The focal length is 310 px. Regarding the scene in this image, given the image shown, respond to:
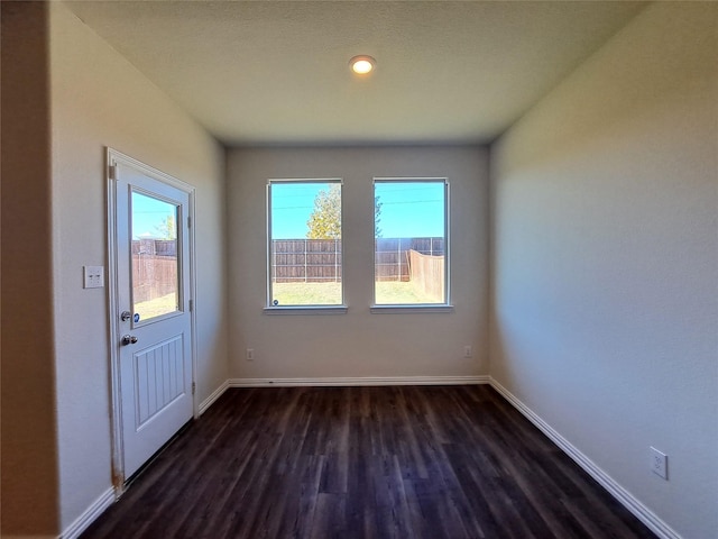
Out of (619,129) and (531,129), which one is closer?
(619,129)

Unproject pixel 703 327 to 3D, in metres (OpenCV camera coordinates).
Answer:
(1.48, 0.25, 1.32)

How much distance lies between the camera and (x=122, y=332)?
1.87 meters

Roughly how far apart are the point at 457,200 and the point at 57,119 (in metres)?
3.17

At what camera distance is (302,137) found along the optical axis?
3068 millimetres

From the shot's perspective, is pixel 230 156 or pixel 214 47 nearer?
pixel 214 47

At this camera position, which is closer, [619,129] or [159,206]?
[619,129]

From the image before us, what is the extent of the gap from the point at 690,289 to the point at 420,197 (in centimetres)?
241

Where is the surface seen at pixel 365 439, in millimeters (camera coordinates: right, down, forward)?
(47, 1308, 2359)

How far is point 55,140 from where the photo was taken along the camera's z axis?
1.46 meters

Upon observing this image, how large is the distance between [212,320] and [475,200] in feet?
9.99

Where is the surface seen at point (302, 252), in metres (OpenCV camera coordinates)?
(-0.64, -0.20, 3.45)

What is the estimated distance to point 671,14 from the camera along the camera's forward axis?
143 centimetres

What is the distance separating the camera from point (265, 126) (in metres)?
2.82

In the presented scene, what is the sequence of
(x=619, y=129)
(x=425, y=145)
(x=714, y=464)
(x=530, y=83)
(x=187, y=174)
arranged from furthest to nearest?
(x=425, y=145), (x=187, y=174), (x=530, y=83), (x=619, y=129), (x=714, y=464)

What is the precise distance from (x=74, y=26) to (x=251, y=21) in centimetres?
90

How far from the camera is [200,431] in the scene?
250 cm

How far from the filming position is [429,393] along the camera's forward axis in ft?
10.4

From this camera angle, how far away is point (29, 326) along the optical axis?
144cm

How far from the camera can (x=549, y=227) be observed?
2.36 m

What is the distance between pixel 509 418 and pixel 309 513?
187 cm

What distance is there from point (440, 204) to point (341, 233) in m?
1.16

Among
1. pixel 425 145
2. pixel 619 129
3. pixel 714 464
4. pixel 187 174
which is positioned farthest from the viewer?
pixel 425 145
